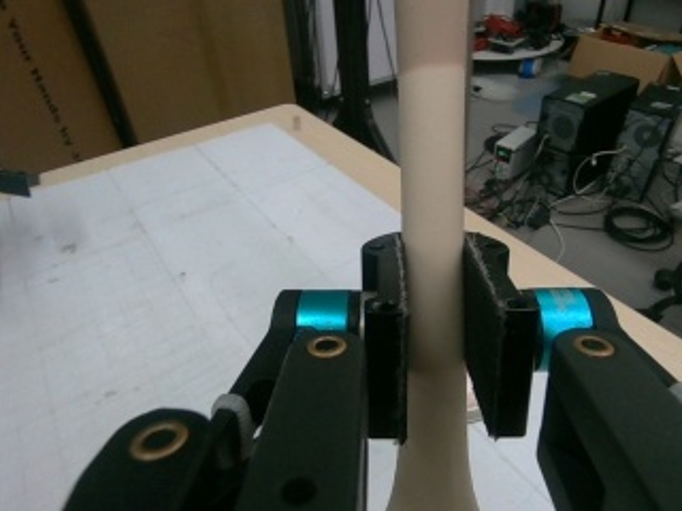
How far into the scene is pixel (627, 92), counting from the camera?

around 157.1 centimeters

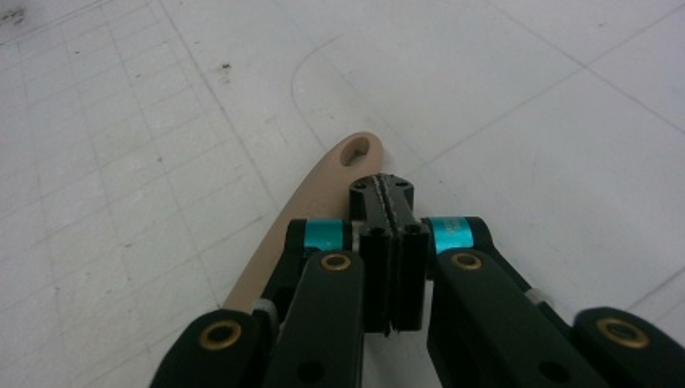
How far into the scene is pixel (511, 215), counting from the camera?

around 10.8 centimeters

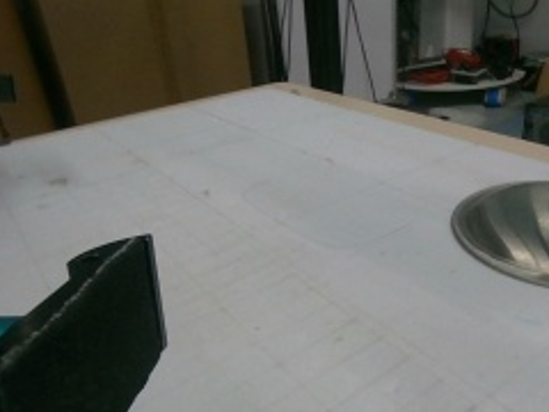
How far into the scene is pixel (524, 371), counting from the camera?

around 20.6 centimeters

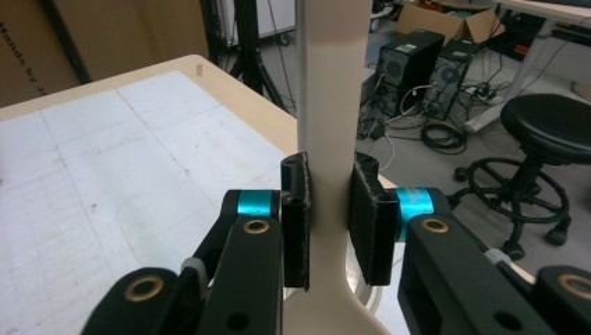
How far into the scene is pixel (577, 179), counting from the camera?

around 137.4 centimeters

